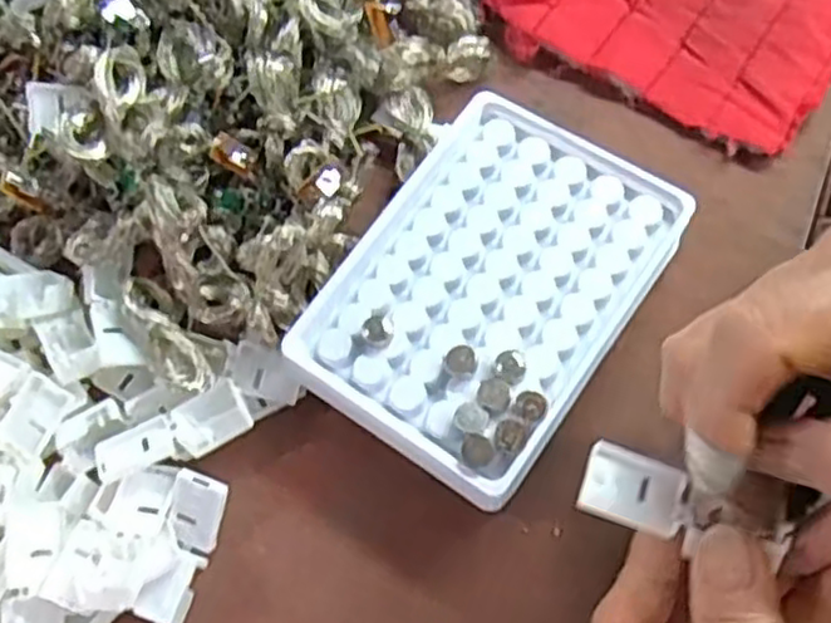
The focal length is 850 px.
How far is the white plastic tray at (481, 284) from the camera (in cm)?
31.4
